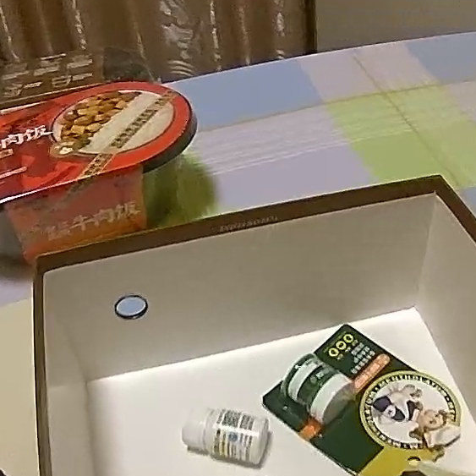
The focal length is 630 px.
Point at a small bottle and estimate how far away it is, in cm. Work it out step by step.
Pixel: (225, 434)
Edge pixels: (185, 426), (269, 444)
Size in pixels = √((269 - 185)² + (444 - 426)²) = 86 px
Physical size ≈ 5.0 cm
Distance = focal length × physical size / size in pixels = 630 × 5.0 / 86 = 36.6 cm
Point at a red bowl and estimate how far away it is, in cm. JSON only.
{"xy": [65, 161], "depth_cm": 43.4}
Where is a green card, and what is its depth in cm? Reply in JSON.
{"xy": [374, 416], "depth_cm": 37.9}
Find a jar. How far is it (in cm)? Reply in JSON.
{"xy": [319, 384], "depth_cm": 36.6}
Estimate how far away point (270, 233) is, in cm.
35.6
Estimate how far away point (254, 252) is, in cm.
36.5
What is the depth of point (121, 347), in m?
0.401
